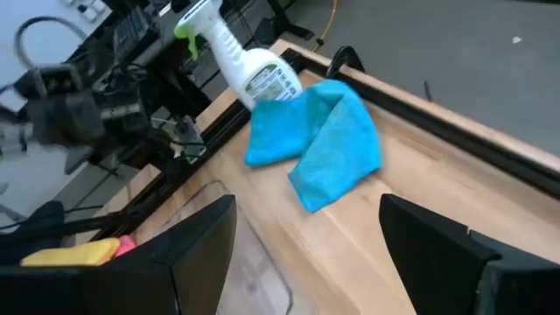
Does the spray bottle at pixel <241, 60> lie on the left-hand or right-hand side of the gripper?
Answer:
left
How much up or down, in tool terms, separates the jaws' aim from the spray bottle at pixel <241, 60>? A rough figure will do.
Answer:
up 4 cm
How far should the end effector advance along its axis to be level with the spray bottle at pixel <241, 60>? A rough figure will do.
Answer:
around 41 cm
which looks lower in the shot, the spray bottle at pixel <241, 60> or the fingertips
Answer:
the fingertips
